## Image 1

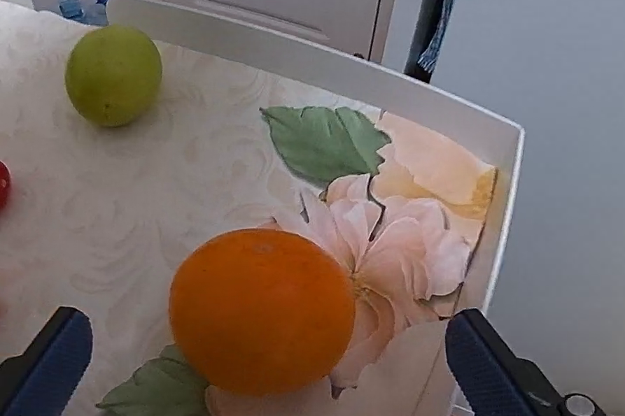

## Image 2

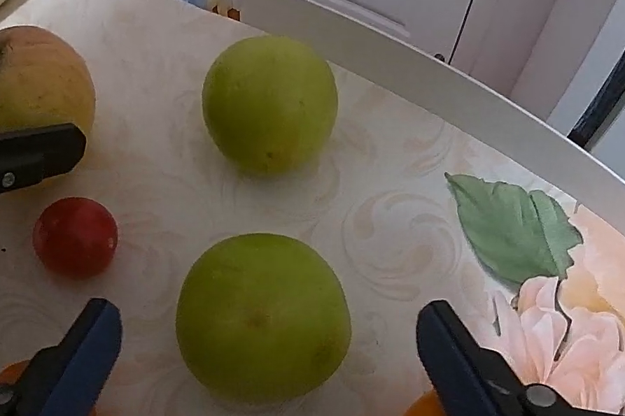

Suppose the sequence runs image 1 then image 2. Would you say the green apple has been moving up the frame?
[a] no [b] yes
a
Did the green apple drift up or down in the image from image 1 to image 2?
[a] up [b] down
b
